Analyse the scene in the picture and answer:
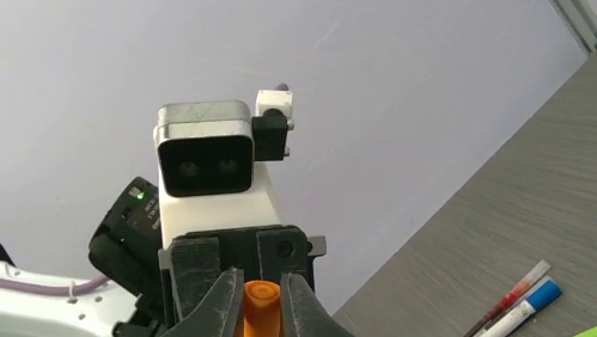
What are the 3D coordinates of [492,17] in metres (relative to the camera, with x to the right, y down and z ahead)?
(0.291, -0.226, 0.819)

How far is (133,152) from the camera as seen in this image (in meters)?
0.73

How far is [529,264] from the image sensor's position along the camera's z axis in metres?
0.57

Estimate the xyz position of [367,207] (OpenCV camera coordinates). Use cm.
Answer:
(10.9, 6.2, 82.3)

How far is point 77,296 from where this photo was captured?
38.7 cm

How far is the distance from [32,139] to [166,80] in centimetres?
20.3

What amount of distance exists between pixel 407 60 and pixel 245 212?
610 millimetres

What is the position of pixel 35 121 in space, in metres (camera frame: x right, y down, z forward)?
(-0.363, -0.065, 0.702)

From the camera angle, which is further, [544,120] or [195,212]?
[544,120]

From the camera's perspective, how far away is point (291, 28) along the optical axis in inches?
29.85

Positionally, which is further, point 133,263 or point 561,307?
point 561,307

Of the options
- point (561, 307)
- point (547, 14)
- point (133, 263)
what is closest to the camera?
point (133, 263)

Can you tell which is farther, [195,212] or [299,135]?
[299,135]

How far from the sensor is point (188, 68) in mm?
736

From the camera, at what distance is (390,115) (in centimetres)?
80.8

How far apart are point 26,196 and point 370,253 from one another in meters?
0.53

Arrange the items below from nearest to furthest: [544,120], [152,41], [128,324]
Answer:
[128,324] < [152,41] < [544,120]

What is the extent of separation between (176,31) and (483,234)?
19.35 inches

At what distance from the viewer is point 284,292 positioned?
0.401 feet

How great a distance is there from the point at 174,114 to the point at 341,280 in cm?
65.2

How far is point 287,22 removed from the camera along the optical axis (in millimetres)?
755

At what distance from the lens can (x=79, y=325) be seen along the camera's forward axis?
0.37m

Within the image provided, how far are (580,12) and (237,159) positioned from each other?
0.78 m
